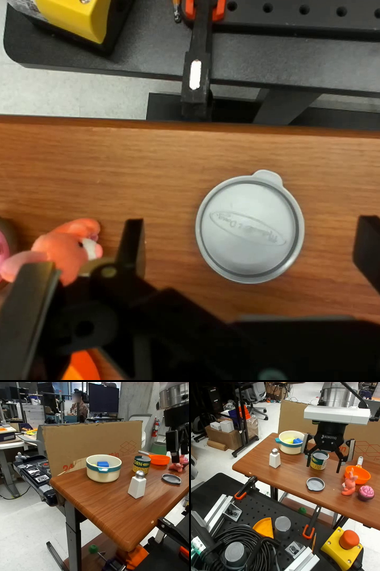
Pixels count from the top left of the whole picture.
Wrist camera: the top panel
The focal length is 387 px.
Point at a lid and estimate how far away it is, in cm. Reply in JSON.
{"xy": [247, 263], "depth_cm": 25.0}
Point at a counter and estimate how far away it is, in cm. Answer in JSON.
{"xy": [140, 158], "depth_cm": 26.1}
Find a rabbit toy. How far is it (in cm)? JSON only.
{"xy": [65, 250], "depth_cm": 20.4}
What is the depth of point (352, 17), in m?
0.280
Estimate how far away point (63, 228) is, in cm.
22.9
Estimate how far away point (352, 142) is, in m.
0.249
